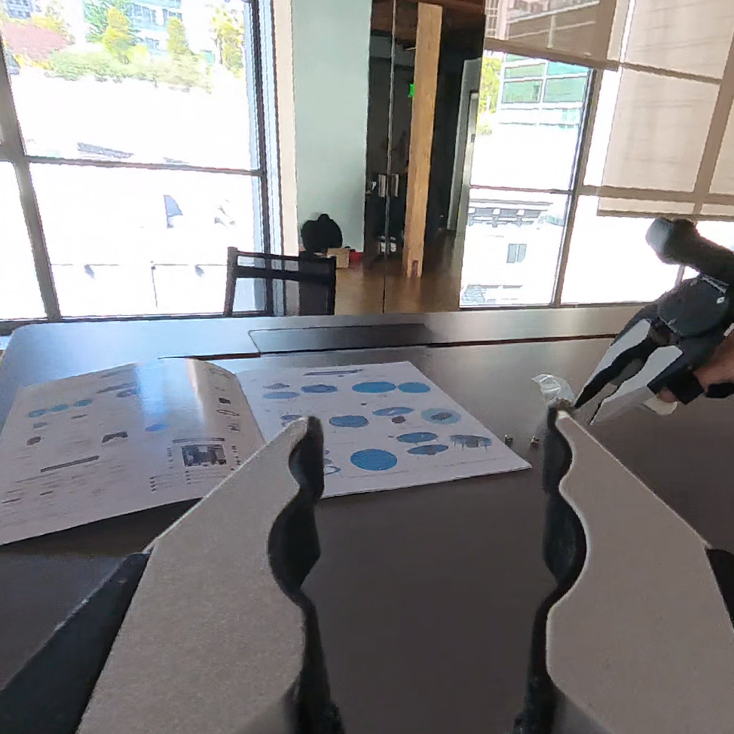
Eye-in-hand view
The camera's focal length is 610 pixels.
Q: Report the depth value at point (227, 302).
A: Point (227, 302) sits about 261.1 centimetres away.
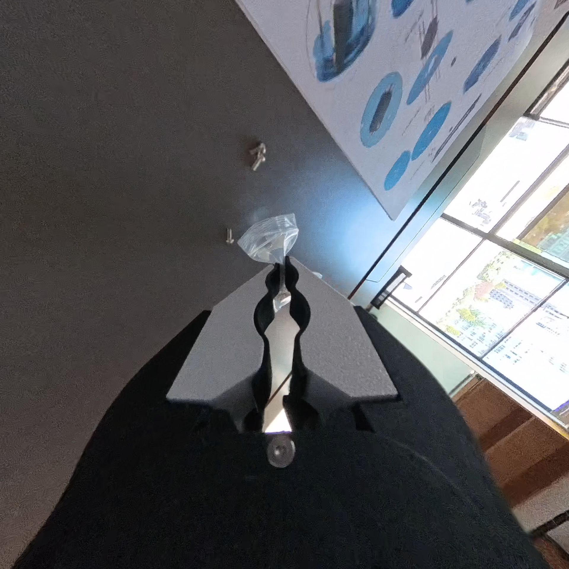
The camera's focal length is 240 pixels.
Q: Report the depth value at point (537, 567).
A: Point (537, 567) sits about 3.9 centimetres away.
